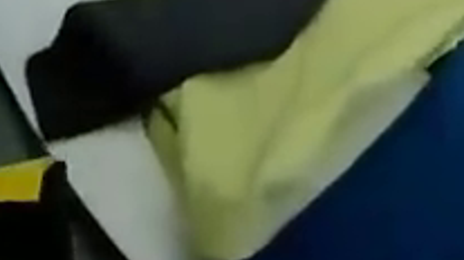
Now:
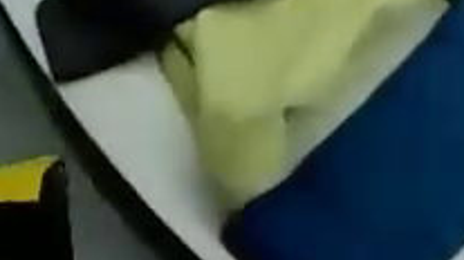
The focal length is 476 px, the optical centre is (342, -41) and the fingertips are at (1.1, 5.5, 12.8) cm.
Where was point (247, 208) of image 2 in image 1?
out of view
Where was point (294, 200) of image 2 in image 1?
out of view
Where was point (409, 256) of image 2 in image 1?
out of view
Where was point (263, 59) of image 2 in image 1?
[246, 128]
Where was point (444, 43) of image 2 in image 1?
[425, 115]
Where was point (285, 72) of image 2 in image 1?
[268, 142]
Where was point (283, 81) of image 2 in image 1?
[266, 150]
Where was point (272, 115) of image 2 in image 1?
[254, 183]
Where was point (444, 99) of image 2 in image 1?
[423, 171]
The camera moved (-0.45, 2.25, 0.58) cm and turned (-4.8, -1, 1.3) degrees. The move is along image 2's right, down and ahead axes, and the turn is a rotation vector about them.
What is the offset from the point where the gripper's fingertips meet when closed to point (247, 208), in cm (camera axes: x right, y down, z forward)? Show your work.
Same point in image 1: out of view, so can't triangulate
Depth by eye ≈ 21.3 cm
Right of the camera ≈ -4.8 cm
Down from the camera ≈ 12.6 cm
Offset = (right, down, depth) − fingertips = (-4.8, 12.6, 21.3) − (1.1, 5.5, 12.8) = (-5.9, 7.1, 8.5) cm
Between the fingers? no
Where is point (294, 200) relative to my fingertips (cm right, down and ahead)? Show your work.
Same point in image 1: out of view, so can't triangulate
Depth by eye ≈ 21.7 cm
Right of the camera ≈ -2.4 cm
Down from the camera ≈ 12.1 cm
Offset = (right, down, depth) − fingertips = (-2.4, 12.1, 21.7) − (1.1, 5.5, 12.8) = (-3.5, 6.6, 8.9) cm
Between the fingers? no
